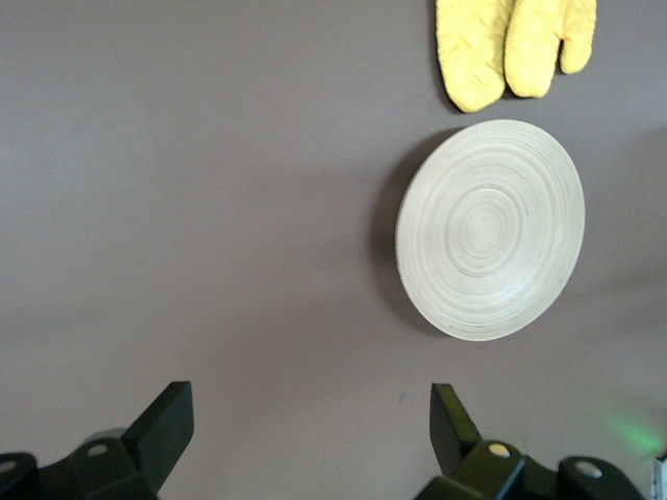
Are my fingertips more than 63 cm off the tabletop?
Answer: Nope
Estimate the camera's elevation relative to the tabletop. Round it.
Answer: Roughly 49 cm
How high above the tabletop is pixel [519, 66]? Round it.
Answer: Roughly 3 cm
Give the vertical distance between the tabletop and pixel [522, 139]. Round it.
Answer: Roughly 4 cm
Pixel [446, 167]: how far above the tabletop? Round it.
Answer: Roughly 3 cm
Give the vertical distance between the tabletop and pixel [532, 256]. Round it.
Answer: Roughly 3 cm
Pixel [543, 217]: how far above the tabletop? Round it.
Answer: Roughly 3 cm
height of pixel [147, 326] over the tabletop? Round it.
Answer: Roughly 0 cm
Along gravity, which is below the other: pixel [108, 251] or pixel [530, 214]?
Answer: Pixel [108, 251]
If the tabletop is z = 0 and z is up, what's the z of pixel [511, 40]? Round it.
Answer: Roughly 3 cm
